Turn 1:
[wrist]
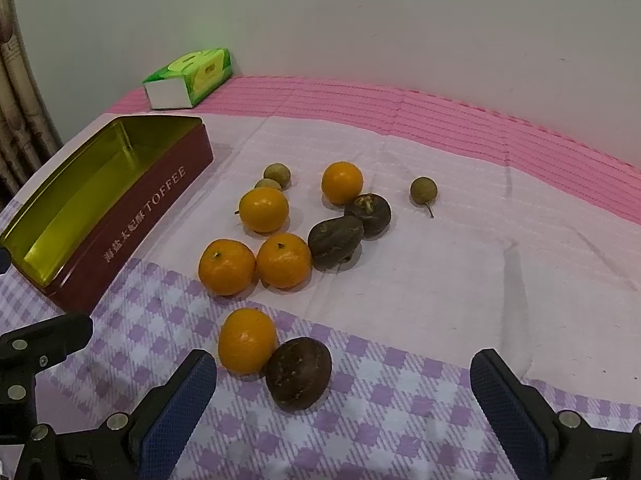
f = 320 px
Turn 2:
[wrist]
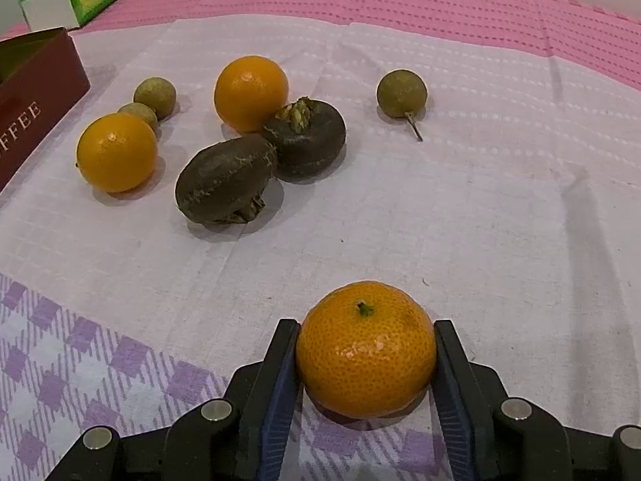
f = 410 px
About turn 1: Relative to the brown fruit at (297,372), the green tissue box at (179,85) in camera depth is farther.
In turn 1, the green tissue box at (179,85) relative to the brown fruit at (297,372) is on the left.
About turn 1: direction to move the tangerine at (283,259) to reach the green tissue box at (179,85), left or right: left
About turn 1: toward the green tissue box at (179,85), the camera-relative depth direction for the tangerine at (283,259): farther
